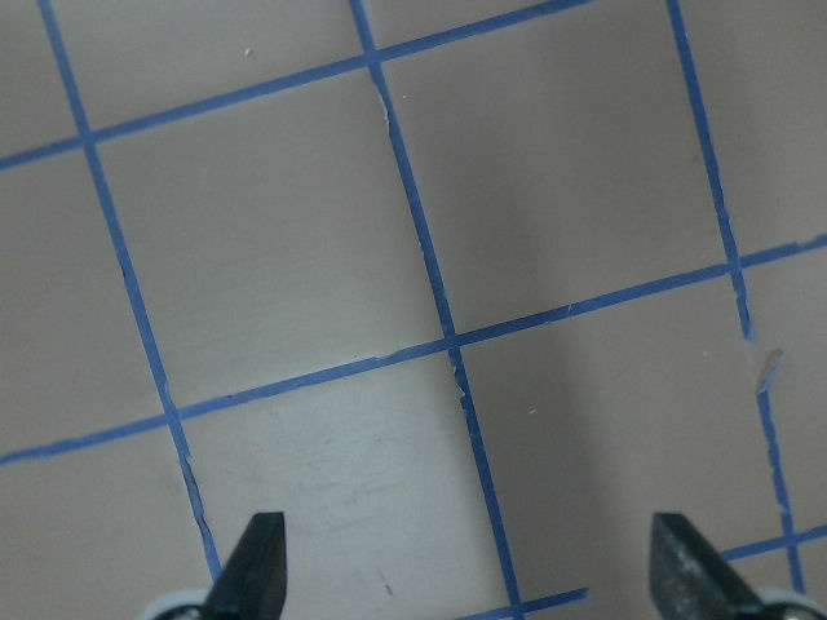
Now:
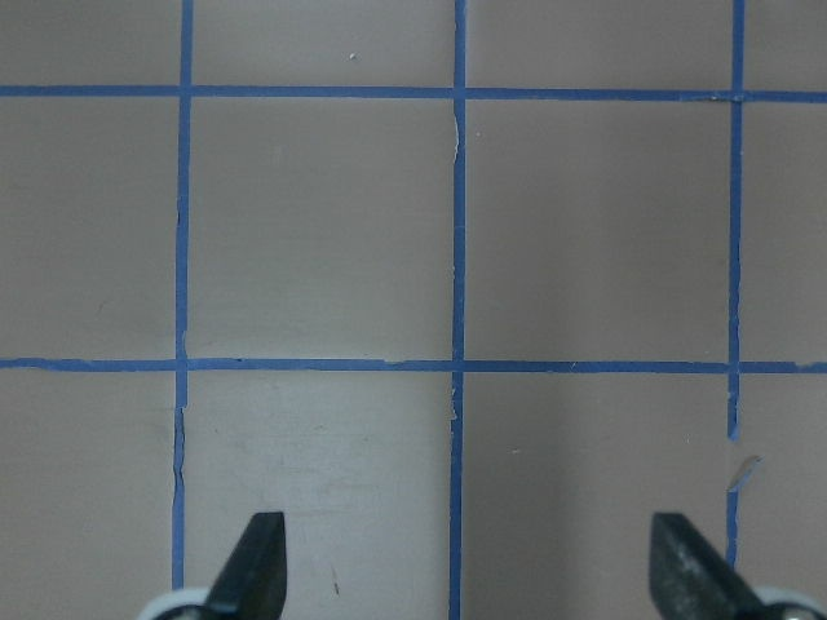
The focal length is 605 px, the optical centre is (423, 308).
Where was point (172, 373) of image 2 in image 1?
[166, 428]
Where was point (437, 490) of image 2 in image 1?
[464, 470]
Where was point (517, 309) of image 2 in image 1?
[495, 267]
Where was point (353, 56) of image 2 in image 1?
[249, 49]
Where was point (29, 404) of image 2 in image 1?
[35, 497]
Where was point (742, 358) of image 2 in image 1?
[740, 253]
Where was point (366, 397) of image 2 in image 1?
[366, 398]
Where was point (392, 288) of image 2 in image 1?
[361, 282]
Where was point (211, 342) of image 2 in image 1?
[195, 387]
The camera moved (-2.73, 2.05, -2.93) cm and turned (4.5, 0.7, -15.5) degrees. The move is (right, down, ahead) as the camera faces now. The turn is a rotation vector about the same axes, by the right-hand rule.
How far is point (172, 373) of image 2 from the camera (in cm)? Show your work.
In image 1: (166, 428)
Lens distortion: small
With the camera's turn undone = (166, 428) rotated by (-4.5, -0.7, 15.5) degrees = (124, 402)
Disparity in x = 124 − 172 = -48 px
Pixels from centre = 124 − 423 = -299 px
Depth = (focal length × move right − pixels from centre × move ahead) ÷ disparity = (605 × (-2.73) − (-299) × (-2.93)) ÷ (-48) = (-1651.65 − 876.07) ÷ (-48) = -2527.72 ÷ (-48) = 52.7 cm
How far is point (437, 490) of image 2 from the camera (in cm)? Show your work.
In image 1: (464, 470)
Lens distortion: small
With the camera's turn undone = (464, 470) rotated by (-4.5, -0.7, 15.5) degrees = (405, 526)
Disparity in y = 526 − 490 = 36 px
Pixels from centre = 526 − 308 = 218 px
Depth = (focal length × move down − pixels from centre × move ahead) ÷ disparity = (605 × 2.05 − 218 × (-2.93)) ÷ 36 = (1240.25 − (-638.74)) ÷ 36 = 1878.99 ÷ 36 = 52.2 cm
